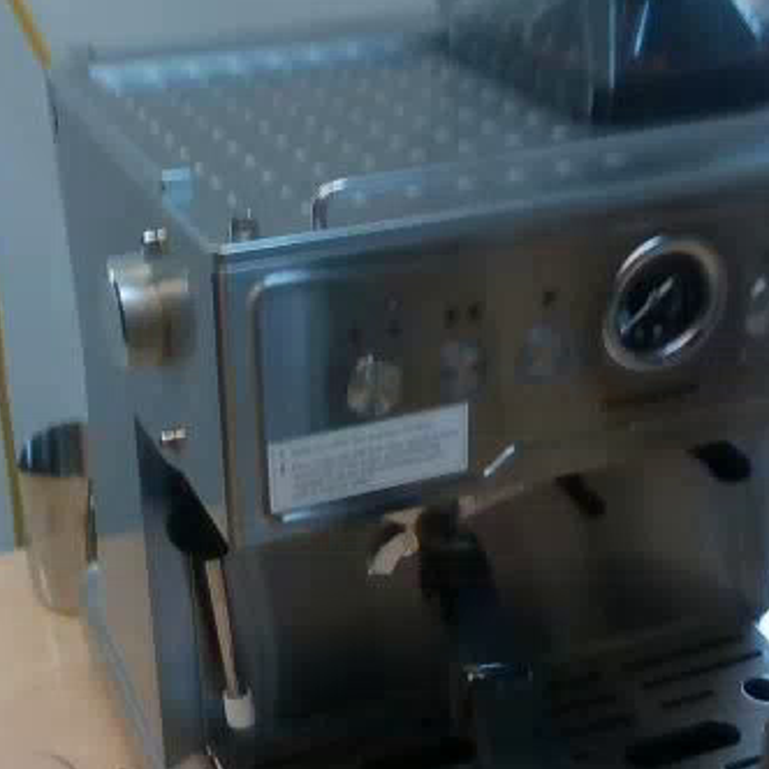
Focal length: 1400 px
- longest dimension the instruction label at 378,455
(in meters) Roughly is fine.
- 0.07 meters
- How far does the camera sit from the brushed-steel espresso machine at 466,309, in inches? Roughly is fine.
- 17 inches
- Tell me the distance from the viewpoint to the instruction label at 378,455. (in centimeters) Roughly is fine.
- 45 centimeters
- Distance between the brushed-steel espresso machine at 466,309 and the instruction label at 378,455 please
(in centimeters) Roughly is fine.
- 5 centimeters
